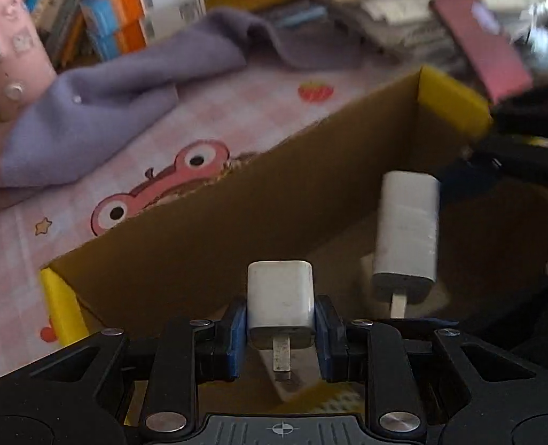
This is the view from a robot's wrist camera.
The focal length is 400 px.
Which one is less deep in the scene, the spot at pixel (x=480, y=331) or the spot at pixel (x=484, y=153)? spot at pixel (x=480, y=331)
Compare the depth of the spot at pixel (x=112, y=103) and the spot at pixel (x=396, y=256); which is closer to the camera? spot at pixel (x=396, y=256)
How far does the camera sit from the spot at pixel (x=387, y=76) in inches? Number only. 16.1
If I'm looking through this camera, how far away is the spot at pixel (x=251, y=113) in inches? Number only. 15.4
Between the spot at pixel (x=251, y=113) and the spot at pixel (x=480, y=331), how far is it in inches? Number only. 12.8
